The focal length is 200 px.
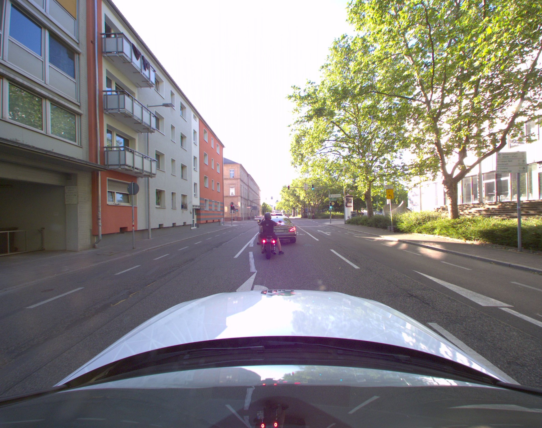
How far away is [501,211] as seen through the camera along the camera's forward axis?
14.5 meters

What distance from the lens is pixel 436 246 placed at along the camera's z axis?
346 inches

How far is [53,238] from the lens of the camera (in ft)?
29.7

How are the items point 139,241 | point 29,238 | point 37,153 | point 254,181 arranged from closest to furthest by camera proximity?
point 37,153 < point 29,238 < point 139,241 < point 254,181

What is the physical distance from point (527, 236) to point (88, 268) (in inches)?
589

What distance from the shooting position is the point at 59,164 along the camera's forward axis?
7.90m

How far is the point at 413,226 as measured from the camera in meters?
13.2

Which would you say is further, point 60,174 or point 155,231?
point 155,231

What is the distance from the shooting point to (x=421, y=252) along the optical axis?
7.79 metres

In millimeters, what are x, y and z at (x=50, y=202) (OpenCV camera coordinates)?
(-10059, -443, 9103)

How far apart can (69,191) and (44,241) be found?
8.30ft

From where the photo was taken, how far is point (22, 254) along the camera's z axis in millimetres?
8347

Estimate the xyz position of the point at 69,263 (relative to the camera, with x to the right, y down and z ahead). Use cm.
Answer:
(-703, 172, 694)

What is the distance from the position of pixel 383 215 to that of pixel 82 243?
63.2 feet

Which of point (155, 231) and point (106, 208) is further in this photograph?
point (155, 231)

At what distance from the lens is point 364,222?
20649 mm

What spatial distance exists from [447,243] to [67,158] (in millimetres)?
16012

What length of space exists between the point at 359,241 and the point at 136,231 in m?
13.2

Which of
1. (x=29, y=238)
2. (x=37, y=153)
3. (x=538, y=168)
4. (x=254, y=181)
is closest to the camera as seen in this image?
(x=37, y=153)

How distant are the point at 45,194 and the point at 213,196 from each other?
1799cm

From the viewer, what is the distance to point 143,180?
12986mm

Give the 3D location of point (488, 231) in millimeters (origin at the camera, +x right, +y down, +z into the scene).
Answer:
(9020, 759, 8569)
